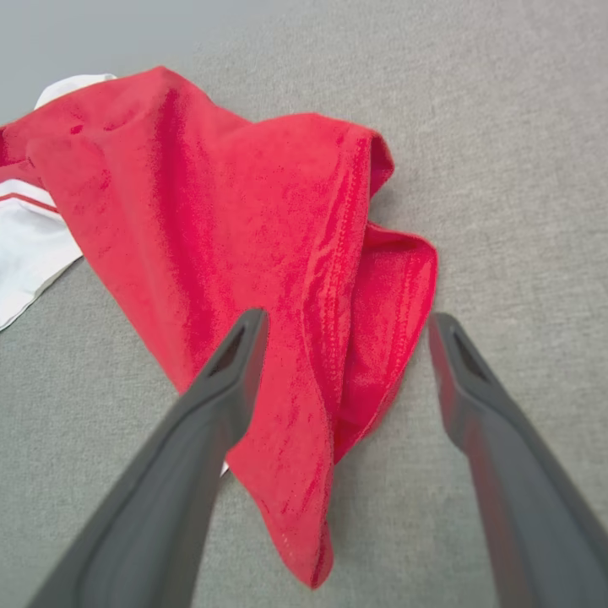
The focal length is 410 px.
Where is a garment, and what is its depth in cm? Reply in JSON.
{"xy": [209, 201], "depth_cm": 21.9}
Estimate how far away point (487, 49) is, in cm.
23.6
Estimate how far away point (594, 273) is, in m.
0.17
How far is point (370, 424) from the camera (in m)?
0.17
